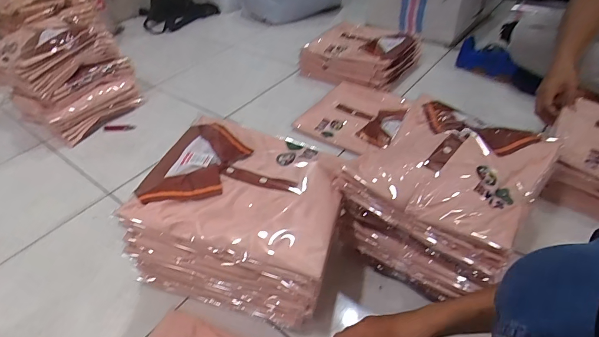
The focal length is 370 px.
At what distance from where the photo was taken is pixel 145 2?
6.772ft

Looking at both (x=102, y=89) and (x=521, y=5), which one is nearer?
(x=102, y=89)

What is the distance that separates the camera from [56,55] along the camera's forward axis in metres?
1.066

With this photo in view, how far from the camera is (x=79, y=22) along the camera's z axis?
1569mm

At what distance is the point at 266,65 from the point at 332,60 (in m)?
0.430

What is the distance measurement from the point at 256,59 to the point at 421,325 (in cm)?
137.2

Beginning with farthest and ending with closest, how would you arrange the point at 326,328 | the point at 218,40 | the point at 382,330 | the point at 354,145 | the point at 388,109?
the point at 218,40
the point at 388,109
the point at 354,145
the point at 326,328
the point at 382,330

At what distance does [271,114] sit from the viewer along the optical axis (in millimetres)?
1329

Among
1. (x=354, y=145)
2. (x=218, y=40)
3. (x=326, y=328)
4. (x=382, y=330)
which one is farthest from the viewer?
(x=218, y=40)

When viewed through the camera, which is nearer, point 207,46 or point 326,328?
point 326,328

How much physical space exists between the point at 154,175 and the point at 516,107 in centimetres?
103.6

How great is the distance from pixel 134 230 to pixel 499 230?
1.777ft

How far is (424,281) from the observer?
64.1 cm

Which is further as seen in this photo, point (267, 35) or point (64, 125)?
point (267, 35)

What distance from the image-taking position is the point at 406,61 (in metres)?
1.334

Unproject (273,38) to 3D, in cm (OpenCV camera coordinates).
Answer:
(-11.9, -59.4, 167.2)

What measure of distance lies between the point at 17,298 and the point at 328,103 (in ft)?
2.949

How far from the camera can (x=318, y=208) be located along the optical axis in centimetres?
59.0

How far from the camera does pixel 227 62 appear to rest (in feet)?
5.332

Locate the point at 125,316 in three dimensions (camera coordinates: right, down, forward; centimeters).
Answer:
(-33.2, 28.2, 70.2)

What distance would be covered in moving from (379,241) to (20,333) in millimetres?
683

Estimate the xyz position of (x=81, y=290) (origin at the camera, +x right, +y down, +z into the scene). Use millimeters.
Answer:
(-429, 241, 723)

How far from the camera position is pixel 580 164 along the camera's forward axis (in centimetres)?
76.5
